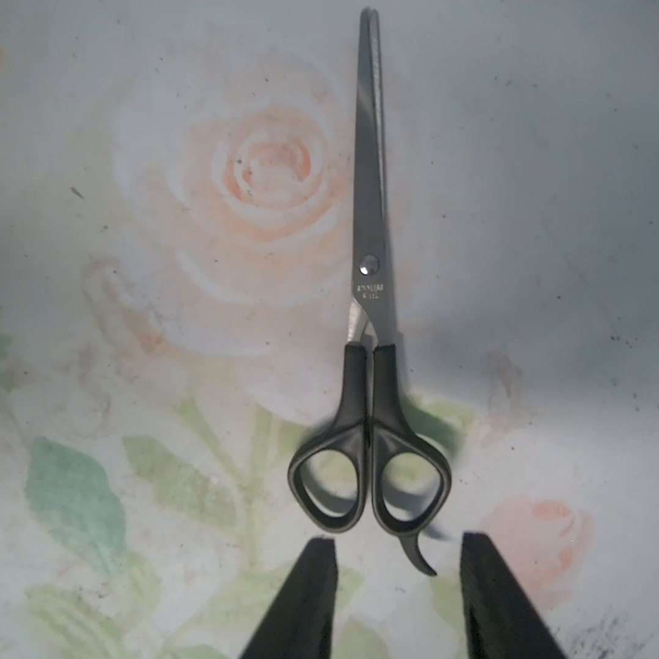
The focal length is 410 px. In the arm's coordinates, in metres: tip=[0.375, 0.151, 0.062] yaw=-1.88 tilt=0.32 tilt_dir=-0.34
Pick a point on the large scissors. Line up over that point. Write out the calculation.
Large scissors: at (371, 434)
Where the gripper would land: (385, 451)
Offset right in the image ≈ -0.005 m
Offset up in the image ≈ 0.005 m
Image right, in the arm's axes = (cos(yaw), sin(yaw)) = (cos(-1.88), sin(-1.88)) = (-0.304, -0.953)
Image up, in the arm's axes = (-sin(yaw), cos(yaw)) = (0.953, -0.304)
Move = offset right × image right + offset up × image up = -0.005 × (-0.304, -0.953) + 0.005 × (0.953, -0.304) = (0.006, 0.003) m
Target = tip + move = (0.375, 0.151) + (0.006, 0.003) = (0.381, 0.154) m
Length of the move = √(0.006² + 0.003²) = 0.007 m
Lined up to begin with (within 0.02 m)? 0.007 < 0.02, so yes
